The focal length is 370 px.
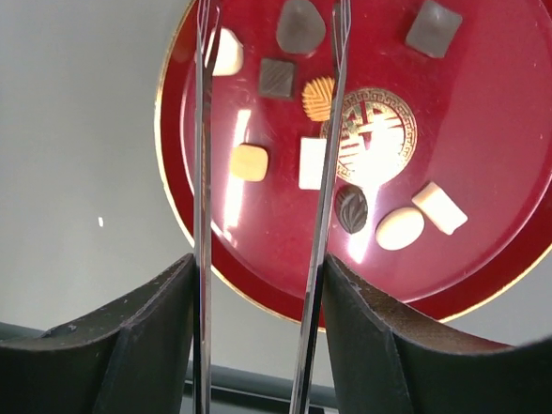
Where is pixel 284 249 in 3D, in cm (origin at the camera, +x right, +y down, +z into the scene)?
(0.7, 3.4, 30.1)

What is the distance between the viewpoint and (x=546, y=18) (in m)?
0.25

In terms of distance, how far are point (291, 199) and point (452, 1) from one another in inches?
6.89

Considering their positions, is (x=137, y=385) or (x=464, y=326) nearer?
(x=137, y=385)

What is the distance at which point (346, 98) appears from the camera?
0.880 feet

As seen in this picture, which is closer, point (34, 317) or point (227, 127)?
point (227, 127)

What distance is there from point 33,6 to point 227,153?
177mm

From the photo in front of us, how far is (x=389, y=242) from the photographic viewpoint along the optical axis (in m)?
0.28

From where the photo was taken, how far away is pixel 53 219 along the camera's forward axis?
0.31 meters

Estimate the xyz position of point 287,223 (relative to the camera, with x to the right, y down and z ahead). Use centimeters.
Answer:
(0.9, 1.4, 29.5)

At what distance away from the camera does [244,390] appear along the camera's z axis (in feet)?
1.16

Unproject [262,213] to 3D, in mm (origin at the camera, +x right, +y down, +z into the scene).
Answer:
(-11, 5, 293)

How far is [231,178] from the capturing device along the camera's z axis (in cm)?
28.7

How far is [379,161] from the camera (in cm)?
27.8

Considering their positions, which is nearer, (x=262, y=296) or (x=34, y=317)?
(x=262, y=296)

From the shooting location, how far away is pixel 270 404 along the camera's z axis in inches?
13.85

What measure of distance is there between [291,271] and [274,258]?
0.02m

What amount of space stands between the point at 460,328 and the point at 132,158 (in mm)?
310

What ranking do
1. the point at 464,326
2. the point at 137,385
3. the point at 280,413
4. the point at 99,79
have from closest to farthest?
1. the point at 137,385
2. the point at 99,79
3. the point at 464,326
4. the point at 280,413

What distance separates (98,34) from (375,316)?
0.929 ft

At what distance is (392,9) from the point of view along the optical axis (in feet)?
0.82

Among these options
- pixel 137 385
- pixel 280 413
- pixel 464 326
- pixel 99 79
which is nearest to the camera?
pixel 137 385

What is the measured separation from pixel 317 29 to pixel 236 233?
16.0cm
